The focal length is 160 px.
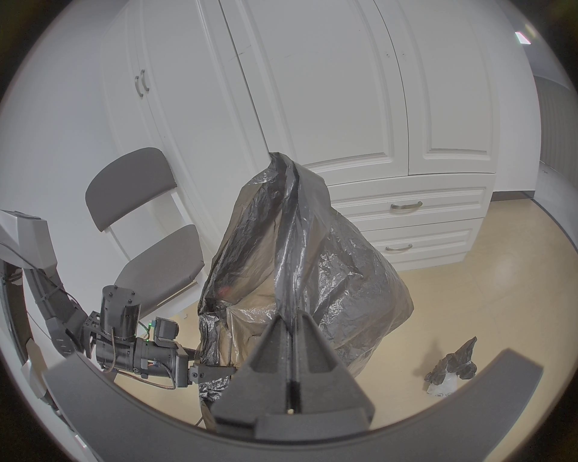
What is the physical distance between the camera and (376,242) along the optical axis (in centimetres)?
53.8

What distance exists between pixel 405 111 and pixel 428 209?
1.038 feet

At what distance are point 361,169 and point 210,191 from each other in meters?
0.521

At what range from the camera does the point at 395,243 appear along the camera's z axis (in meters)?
0.520

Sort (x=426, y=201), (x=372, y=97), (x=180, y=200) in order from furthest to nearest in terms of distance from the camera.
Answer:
(x=180, y=200)
(x=426, y=201)
(x=372, y=97)

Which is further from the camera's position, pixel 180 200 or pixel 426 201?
pixel 180 200

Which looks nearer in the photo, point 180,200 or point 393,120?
point 393,120

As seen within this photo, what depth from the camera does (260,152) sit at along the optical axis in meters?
0.427

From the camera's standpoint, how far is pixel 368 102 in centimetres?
29.2

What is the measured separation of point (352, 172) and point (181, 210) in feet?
2.083

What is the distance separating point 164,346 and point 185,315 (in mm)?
741

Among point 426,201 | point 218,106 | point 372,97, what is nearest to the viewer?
point 372,97

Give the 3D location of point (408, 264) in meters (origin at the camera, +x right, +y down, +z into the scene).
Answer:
(0.519, 0.140, 0.568)

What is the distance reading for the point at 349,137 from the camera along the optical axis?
1.176ft

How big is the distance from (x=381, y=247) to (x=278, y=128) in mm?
539

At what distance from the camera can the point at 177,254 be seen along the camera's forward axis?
15.07 inches

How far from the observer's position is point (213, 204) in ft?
1.898

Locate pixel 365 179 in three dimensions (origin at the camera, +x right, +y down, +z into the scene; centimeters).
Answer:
(22.4, -15.5, 41.4)

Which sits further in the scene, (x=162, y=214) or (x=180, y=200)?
(x=162, y=214)

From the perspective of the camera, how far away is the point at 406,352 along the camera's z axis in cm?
35.2

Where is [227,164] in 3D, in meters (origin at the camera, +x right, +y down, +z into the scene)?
(-0.203, -0.221, 0.468)

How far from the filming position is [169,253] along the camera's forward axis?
0.405 metres

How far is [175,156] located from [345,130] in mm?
588
